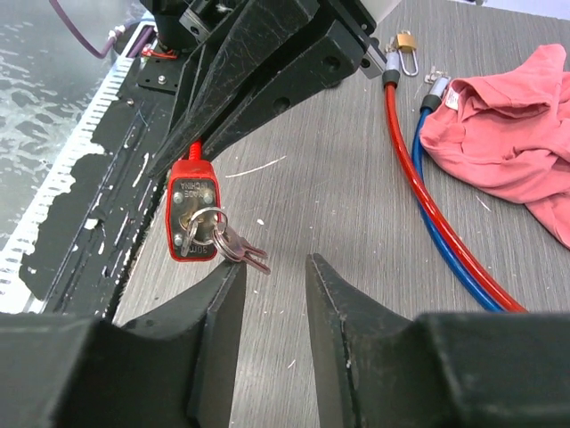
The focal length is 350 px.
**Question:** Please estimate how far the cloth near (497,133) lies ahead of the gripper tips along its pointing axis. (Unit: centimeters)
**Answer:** Estimated 30.2 centimeters.

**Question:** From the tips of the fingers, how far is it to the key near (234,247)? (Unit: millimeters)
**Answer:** 24 millimeters, roughly.

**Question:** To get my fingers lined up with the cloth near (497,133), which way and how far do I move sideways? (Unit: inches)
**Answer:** Roughly 11.5 inches right for the cloth near (497,133).

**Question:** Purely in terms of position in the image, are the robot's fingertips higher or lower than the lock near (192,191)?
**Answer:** In the image, the robot's fingertips appear lower than the lock near (192,191).

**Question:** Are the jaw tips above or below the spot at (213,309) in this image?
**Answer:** In the image, the jaw tips are above the spot at (213,309).

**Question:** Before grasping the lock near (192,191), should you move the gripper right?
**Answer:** No.

